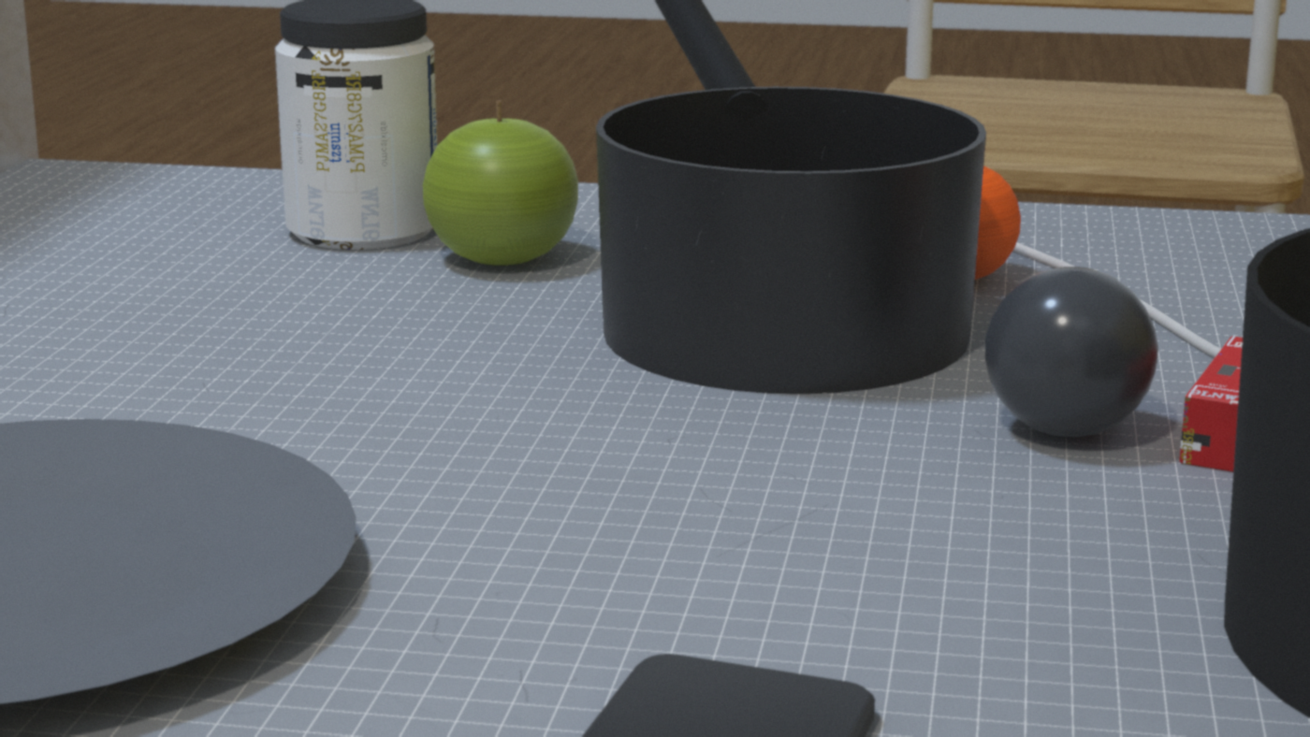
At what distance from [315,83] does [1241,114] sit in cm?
145.6

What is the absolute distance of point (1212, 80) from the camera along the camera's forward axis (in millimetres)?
4732

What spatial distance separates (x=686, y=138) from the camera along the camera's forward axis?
1009mm

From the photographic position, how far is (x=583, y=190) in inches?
47.69

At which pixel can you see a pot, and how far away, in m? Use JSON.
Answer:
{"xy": [785, 238], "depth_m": 0.867}

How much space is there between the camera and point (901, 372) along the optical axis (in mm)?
902

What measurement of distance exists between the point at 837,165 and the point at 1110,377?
250 millimetres

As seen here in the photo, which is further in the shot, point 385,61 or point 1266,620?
point 385,61

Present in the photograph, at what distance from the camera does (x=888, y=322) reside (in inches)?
35.02

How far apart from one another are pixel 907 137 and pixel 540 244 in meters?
0.187

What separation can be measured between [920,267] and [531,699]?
32.4 cm

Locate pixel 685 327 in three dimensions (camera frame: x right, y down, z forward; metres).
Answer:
(0.013, -0.017, 0.896)

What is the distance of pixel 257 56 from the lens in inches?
196.25

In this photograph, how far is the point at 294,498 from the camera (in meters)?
0.749

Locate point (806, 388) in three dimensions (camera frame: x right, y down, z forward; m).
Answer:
(0.063, 0.008, 0.890)

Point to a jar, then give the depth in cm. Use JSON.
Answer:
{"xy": [356, 121], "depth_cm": 106.8}

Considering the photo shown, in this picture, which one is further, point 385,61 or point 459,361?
point 385,61

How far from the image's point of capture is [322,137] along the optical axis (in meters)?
1.072

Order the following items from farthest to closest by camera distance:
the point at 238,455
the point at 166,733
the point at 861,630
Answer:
the point at 238,455, the point at 861,630, the point at 166,733
